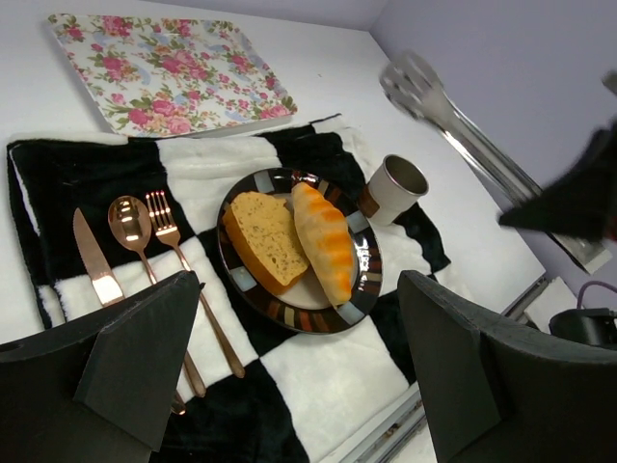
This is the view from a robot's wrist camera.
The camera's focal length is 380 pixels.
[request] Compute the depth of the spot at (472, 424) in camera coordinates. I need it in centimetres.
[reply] It's 8.2 centimetres away.
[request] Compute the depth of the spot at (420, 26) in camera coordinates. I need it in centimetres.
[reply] It's 84.7 centimetres away.
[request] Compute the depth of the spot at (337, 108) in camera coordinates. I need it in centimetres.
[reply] It's 69.2 centimetres away.
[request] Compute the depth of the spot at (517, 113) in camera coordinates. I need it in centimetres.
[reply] It's 75.3 centimetres away.
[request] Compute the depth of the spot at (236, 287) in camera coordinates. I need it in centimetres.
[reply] It's 38.8 centimetres away.
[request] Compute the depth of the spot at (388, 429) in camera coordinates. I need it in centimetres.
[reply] It's 41.5 centimetres away.
